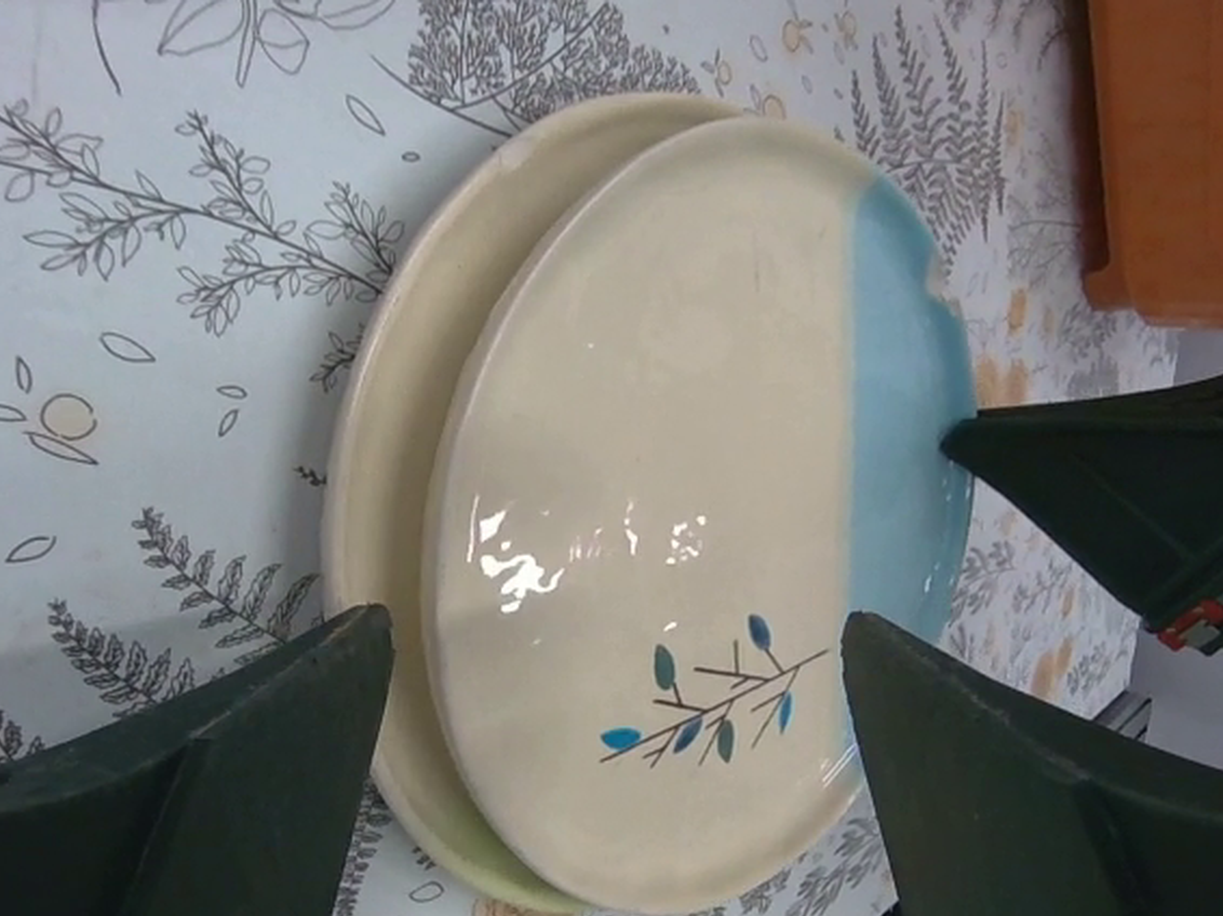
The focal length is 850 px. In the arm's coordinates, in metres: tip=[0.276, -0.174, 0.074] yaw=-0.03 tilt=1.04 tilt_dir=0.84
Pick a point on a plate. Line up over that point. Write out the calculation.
Plate: pixel (714, 387)
Going straight down, the gripper lands at: (480, 594)
Error right in the picture ~ 0.067 m
Error up in the picture ~ 0.042 m
Picture right, in the arm's axes = (cos(yaw), sin(yaw)) = (cos(-0.03), sin(-0.03)) = (1.000, -0.030)
Picture up, in the arm's axes = (-sin(yaw), cos(yaw)) = (0.030, 1.000)
Move = error right * picture right + error up * picture up = 0.067 * (1.000, -0.030) + 0.042 * (0.030, 1.000) = (0.068, 0.040) m
New position = tip + move = (0.276, -0.174) + (0.068, 0.040) = (0.344, -0.134) m
Distance to move = sqrt(0.068**2 + 0.040**2) = 0.079 m
Lined up before moving (within 0.02 m)? 0.079 >= 0.02, so no
